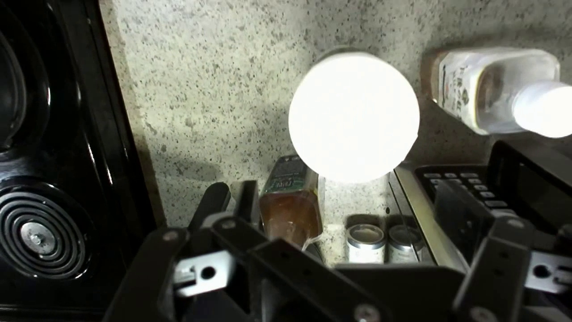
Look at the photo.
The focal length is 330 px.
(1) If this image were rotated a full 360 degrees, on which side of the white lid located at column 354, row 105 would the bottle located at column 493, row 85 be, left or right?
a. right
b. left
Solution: a.
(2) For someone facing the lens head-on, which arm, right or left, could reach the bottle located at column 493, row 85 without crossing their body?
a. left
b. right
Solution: a.
